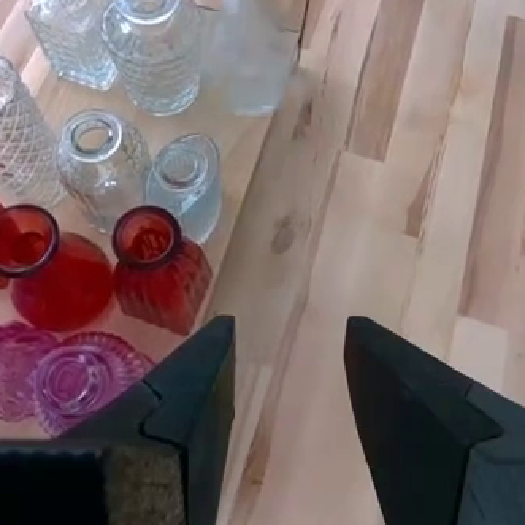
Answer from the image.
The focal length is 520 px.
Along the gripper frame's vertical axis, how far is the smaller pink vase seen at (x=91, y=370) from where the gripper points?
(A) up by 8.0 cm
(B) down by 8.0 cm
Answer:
(B) down by 8.0 cm
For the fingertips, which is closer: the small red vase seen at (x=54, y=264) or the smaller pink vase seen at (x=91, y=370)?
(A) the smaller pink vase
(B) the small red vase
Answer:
(A) the smaller pink vase
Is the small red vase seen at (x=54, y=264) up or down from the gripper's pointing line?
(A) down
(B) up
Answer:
(A) down
